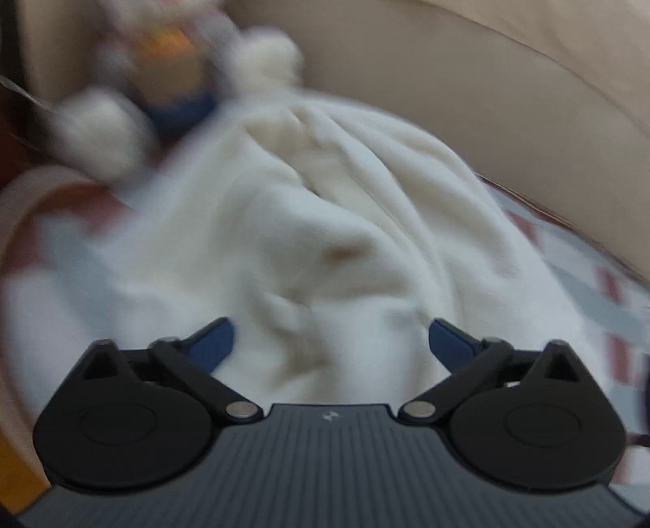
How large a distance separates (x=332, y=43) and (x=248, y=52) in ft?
0.526

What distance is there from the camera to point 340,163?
18.8 centimetres

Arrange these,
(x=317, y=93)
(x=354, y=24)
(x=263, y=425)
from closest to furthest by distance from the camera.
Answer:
(x=263, y=425), (x=354, y=24), (x=317, y=93)

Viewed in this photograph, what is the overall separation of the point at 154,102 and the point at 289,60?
0.166 m

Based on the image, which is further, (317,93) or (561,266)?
(317,93)

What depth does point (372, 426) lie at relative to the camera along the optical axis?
0.061m

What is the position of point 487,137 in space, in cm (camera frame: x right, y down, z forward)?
(22.8, -19.2, 37.0)

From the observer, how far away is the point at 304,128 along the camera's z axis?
192 mm

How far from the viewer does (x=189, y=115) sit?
0.302m

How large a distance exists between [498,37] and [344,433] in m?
0.443

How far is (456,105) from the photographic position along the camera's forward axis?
0.358 metres

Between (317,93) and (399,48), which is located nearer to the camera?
(399,48)

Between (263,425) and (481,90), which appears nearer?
(263,425)

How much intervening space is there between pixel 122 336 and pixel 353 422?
20.1 centimetres

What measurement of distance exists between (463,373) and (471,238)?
13.7 cm

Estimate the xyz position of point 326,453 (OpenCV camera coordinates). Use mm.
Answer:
(-1, 37, 53)

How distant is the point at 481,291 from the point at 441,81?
0.325 meters

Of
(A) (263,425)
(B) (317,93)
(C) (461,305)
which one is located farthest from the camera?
(B) (317,93)

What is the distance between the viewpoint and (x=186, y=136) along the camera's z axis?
0.335m

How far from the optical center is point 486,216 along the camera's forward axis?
0.614ft

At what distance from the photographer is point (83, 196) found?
0.713ft

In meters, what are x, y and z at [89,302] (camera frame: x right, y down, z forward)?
(-0.200, 0.028, 0.192)

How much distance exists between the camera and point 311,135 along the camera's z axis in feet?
0.632
